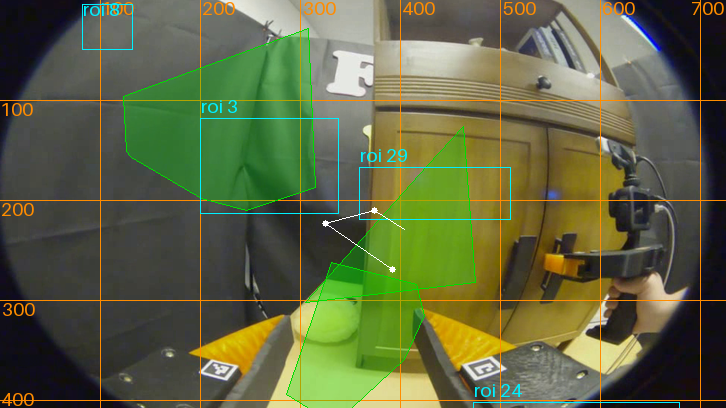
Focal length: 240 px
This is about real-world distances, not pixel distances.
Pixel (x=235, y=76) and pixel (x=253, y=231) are 78.2 centimetres apart.
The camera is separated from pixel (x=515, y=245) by 34.0 centimetres.
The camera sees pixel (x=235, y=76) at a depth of 77.0 centimetres.
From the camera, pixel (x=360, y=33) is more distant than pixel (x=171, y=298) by 146.6 centimetres.
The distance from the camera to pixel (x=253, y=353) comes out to 9.4 centimetres.
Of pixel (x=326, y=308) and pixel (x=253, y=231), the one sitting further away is pixel (x=253, y=231).
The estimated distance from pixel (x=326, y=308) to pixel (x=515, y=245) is 47.0 centimetres.
